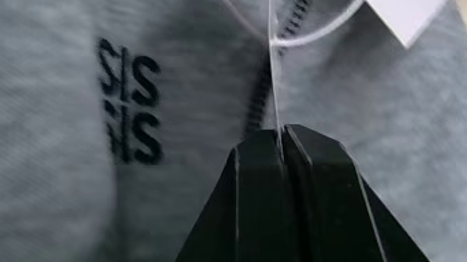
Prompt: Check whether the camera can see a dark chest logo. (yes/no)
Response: Yes.

